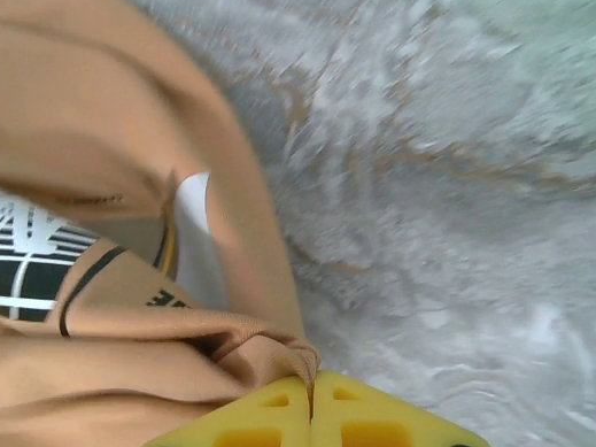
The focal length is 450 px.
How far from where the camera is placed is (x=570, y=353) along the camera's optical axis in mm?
181

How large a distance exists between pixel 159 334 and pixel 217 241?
60mm

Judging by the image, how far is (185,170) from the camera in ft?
0.63

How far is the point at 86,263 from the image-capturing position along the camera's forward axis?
124mm

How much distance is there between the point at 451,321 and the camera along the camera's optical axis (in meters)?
0.19

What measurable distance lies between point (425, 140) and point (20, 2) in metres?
0.23

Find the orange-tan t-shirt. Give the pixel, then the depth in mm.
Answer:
(62,101), 220 mm

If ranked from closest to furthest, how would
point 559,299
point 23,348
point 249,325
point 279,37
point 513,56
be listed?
point 249,325 < point 23,348 < point 559,299 < point 513,56 < point 279,37

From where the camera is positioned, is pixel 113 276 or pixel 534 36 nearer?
pixel 113 276

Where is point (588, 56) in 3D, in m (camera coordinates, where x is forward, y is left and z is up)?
(0.201, -0.132, 0.076)

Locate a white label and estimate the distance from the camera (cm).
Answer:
(10,256), 12.9 cm

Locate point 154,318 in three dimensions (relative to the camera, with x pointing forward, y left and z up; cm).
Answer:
(11.6, 3.7, -2.5)

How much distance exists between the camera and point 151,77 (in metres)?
0.21

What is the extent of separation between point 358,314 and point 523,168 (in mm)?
98

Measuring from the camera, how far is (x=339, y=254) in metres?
0.20

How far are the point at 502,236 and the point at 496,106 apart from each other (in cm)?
6.0

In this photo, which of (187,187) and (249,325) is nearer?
(249,325)

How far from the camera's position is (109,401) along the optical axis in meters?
0.12

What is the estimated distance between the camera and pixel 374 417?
0.07m
